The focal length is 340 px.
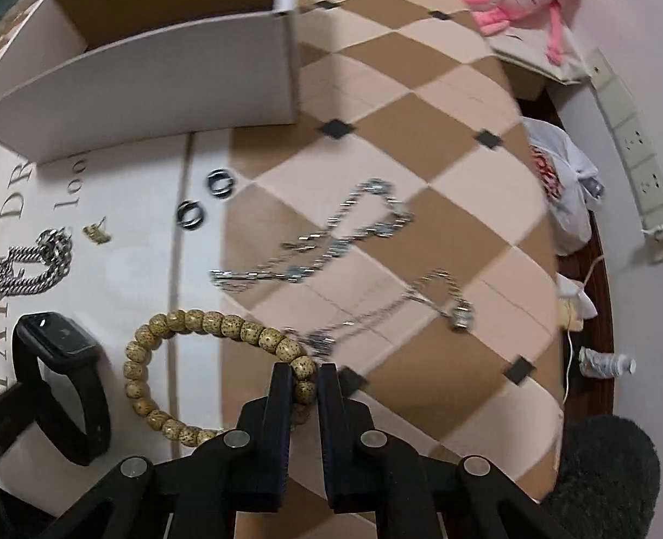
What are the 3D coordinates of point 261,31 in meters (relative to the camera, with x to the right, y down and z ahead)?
(-0.023, -0.087, 0.098)

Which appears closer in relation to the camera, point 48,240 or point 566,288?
point 48,240

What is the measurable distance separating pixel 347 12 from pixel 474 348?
22.4 centimetres

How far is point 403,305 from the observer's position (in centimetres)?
14.2

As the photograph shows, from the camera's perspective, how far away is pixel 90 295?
0.136m

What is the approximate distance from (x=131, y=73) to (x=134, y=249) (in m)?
0.084

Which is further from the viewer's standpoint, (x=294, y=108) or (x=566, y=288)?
(x=566, y=288)

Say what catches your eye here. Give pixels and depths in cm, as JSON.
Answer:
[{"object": "diamond-patterned tablecloth", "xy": [415, 98], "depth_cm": 16.7}]

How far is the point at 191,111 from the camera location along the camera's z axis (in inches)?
5.57

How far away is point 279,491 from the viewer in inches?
2.49

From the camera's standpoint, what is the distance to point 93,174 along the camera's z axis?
150 millimetres

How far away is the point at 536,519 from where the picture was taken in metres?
0.045

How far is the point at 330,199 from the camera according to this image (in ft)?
0.496

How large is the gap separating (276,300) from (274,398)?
52mm

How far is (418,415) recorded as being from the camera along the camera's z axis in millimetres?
133

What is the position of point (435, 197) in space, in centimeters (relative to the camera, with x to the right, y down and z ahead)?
(5.0, -3.5, 15.4)

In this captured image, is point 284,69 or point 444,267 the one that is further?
point 444,267
